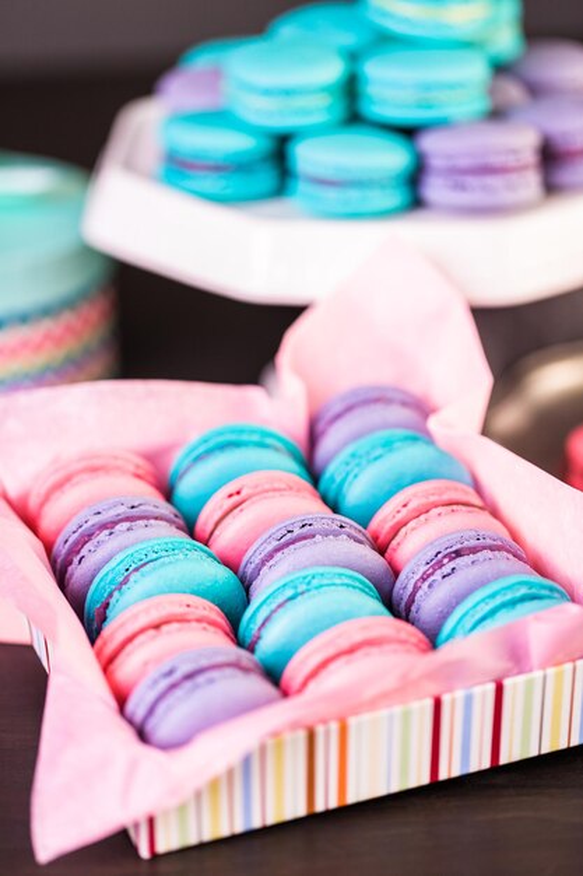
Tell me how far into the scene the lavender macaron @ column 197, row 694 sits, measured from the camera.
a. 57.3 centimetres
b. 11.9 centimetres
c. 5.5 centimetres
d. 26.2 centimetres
a.
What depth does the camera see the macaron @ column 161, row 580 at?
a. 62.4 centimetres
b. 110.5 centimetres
a.
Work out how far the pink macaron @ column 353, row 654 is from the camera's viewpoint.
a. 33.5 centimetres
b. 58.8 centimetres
b.
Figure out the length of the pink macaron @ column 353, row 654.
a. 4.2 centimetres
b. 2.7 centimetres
a.
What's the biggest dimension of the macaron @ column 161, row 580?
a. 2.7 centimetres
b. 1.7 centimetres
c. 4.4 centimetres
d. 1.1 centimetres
c.
